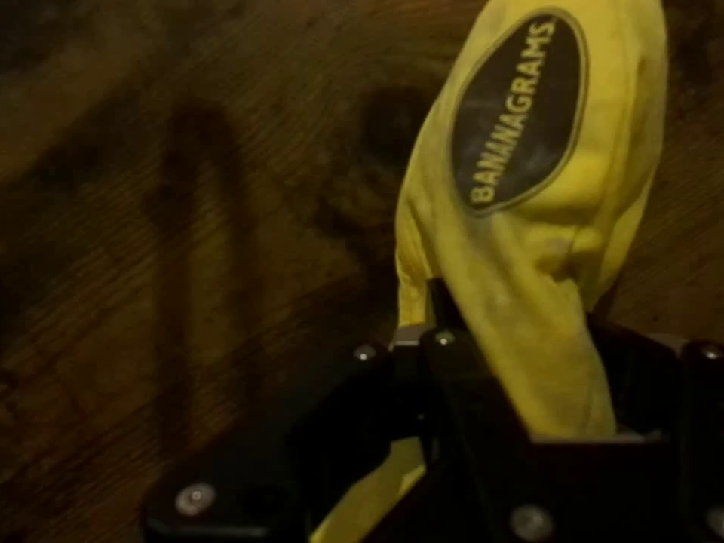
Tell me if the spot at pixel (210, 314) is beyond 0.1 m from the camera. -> Yes
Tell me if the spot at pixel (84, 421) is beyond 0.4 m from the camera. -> No
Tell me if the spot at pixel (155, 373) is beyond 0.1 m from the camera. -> Yes
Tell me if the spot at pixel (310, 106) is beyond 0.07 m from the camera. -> Yes
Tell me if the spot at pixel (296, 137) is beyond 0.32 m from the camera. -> No
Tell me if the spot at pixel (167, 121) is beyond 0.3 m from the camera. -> No
